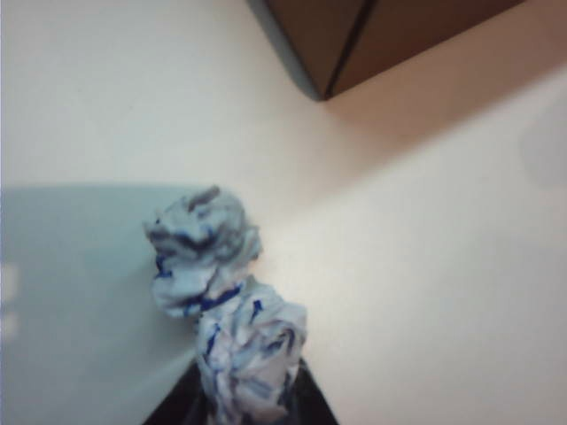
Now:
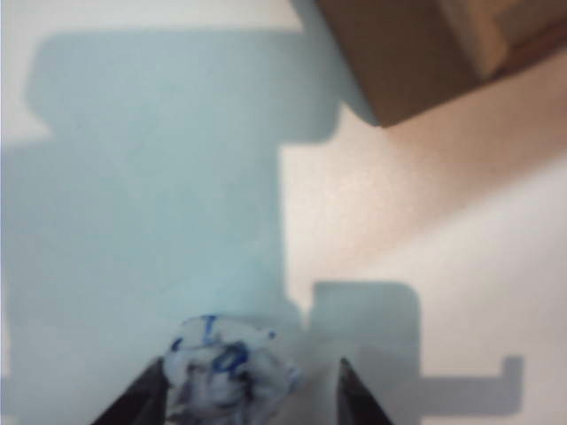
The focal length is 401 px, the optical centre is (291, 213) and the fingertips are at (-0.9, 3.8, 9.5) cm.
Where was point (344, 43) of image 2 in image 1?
[288, 30]
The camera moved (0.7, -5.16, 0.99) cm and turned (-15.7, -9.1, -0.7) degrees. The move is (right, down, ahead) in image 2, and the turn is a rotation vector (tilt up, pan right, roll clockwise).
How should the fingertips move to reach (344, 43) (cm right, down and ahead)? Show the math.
Same point in image 1: (288, 30)
Lens distortion: small
Corrected for the turn = (288, 30) rotated by (15.7, 9.1, 0.7) degrees = (362, -130)
Disparity in y = -130 − 43 = -173 px
Pixels from centre = -130 − 213 = -343 px
Depth = (focal length × move down − pixels from centre × move ahead) / disparity = (401 × (-5.16) − (-343) × 0.99) / (-173) = (-2069.16 − (-339.57)) / (-173) = -1729.59 / (-173) = 10.0 cm
Right of the camera = (x − centre x) × depth / focal length = (344 − 291) × 10.0 / 401 = 1.3 cm
Down from the camera = (y − centre y) × depth / focal length = (43 − 213) × 10.0 / 401 = -4.2 cm
Offset = (right, down, depth) − fingertips = (1.3, -4.2, 10.0) − (-0.9, 3.8, 9.5) = (2.2, -8.0, 0.5) cm
Between the fingers? no
